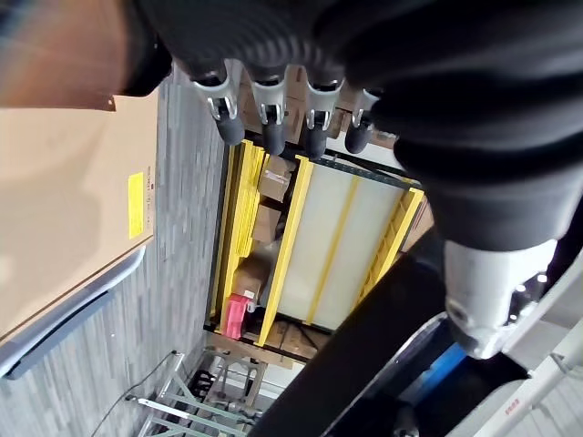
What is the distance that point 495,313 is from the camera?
0.079 m

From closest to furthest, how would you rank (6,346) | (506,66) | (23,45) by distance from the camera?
(506,66), (23,45), (6,346)

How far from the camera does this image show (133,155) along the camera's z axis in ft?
1.409

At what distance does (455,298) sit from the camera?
0.084 meters

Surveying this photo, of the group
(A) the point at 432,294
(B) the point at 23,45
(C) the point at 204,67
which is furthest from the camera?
(B) the point at 23,45

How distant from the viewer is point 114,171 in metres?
0.401

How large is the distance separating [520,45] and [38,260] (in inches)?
17.22

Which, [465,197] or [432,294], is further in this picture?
[432,294]

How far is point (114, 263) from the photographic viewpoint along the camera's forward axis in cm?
47.6

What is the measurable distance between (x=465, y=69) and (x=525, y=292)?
5.9cm

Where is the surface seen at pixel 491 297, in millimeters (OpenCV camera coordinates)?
(51, 17, 77)

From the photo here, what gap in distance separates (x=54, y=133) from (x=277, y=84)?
28.0 cm

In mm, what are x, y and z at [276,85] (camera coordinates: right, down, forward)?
(-12, -82, 156)

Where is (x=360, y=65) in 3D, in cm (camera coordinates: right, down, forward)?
(1.5, -4.0, 6.8)

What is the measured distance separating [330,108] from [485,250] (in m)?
0.138

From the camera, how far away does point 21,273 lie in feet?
1.016

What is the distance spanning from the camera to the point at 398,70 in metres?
0.055

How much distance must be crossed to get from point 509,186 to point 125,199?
499 mm

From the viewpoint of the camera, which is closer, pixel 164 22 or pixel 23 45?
pixel 164 22

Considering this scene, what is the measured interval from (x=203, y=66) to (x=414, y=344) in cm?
27.3

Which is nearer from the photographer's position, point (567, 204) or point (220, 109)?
point (567, 204)

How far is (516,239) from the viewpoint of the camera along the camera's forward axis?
64 millimetres

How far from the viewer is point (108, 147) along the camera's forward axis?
14.84 inches
